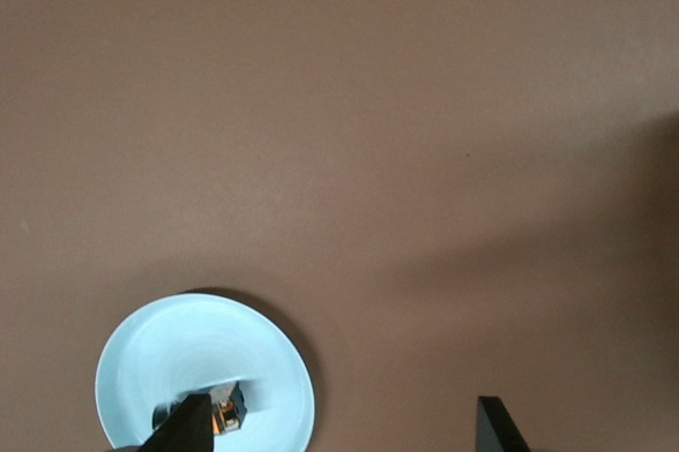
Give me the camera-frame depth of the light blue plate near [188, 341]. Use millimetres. 372
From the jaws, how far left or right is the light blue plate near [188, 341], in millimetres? left by 144
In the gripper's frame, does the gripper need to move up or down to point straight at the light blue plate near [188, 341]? down
